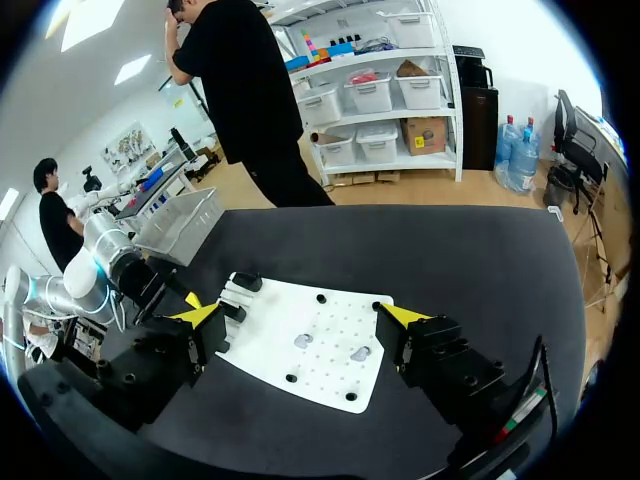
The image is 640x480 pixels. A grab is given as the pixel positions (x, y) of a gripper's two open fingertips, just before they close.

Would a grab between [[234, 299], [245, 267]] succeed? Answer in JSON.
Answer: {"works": true}

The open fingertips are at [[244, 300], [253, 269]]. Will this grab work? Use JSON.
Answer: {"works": true}

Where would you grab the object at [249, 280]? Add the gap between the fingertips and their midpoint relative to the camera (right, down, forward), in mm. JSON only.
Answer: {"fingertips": [[246, 297], [254, 272]], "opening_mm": 52, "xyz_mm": [-98, 89, 351]}

